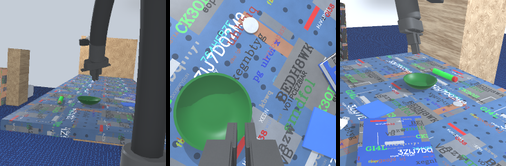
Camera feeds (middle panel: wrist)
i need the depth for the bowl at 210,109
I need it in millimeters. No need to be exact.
about 210 mm
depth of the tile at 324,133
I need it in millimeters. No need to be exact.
about 260 mm
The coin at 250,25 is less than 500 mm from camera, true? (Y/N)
Y
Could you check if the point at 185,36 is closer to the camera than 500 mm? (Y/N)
Y
